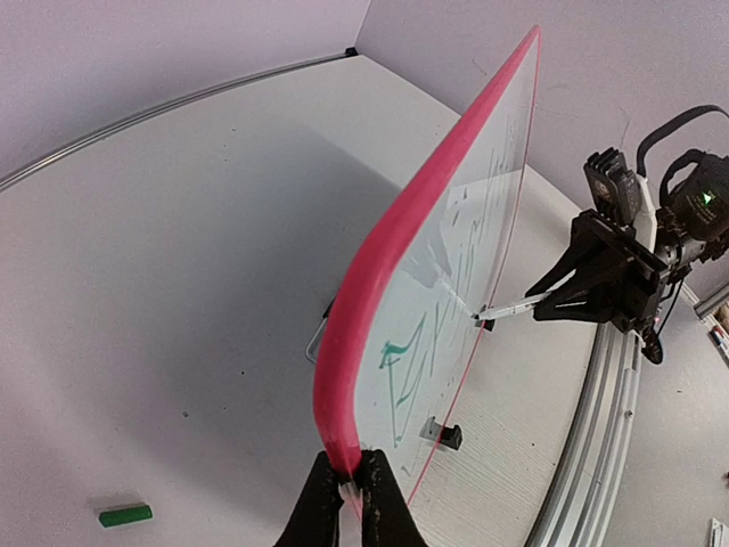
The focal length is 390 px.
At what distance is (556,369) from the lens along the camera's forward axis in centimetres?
44.1

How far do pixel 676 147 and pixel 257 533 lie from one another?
2.935 feet

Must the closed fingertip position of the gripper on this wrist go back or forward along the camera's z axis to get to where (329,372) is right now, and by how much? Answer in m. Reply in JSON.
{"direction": "back", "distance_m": 0.033}

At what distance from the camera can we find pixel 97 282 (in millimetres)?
326

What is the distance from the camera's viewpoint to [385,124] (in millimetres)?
653

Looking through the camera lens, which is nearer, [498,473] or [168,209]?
[498,473]

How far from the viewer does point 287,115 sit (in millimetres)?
584

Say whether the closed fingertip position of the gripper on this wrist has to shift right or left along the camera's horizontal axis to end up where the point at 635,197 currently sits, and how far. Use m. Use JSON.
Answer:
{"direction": "right", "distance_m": 0.197}

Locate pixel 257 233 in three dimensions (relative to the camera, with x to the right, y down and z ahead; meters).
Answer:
(-0.108, -0.037, 0.425)

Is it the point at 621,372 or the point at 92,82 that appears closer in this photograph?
the point at 92,82

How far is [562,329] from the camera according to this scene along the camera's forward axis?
1.597ft

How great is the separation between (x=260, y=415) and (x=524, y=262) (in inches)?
16.94

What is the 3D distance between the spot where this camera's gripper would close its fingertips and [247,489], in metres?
0.232

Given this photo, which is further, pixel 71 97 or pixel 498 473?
pixel 71 97

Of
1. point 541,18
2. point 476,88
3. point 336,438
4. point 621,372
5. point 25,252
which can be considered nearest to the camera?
point 336,438

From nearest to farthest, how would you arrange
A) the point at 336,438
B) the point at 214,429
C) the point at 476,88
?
the point at 336,438 < the point at 214,429 < the point at 476,88

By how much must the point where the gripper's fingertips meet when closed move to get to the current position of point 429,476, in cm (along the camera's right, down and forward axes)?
(6.9, 14.2, 22.3)

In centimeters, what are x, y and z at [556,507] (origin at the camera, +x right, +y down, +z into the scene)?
(21.4, 25.6, 31.9)

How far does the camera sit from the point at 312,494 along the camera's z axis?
0.232 feet

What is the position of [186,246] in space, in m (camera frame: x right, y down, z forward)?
(-0.178, -0.021, 0.385)

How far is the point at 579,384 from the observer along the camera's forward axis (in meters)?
0.437

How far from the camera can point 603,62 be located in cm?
57.4

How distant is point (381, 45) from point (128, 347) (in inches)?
33.76

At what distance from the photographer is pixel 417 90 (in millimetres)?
799

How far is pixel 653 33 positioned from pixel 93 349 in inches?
37.61

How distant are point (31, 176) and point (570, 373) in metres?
0.744

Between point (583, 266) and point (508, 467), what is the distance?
8.64 inches
